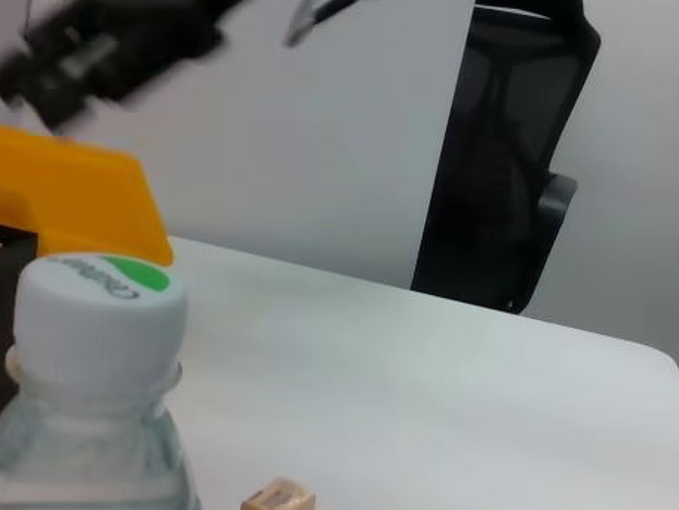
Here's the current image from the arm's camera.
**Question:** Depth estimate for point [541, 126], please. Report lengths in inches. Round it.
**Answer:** About 80 in.

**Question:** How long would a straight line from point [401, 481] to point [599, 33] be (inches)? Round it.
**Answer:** About 78 in.

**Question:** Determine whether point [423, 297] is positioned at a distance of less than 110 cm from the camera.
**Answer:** Yes.

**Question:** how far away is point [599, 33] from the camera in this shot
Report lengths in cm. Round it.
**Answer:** About 226 cm.

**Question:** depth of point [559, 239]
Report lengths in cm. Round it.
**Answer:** About 241 cm.

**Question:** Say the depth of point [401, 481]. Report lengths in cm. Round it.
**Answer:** About 48 cm.

